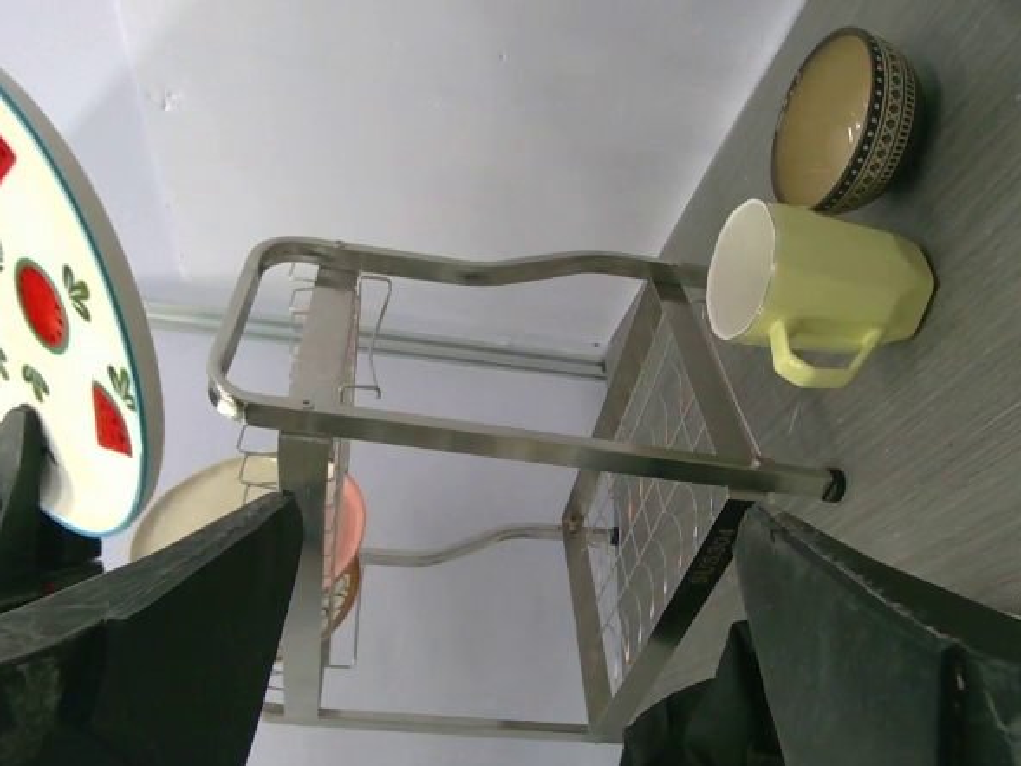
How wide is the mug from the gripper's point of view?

Just about 124 millimeters.

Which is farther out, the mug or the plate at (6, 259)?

I think the mug.

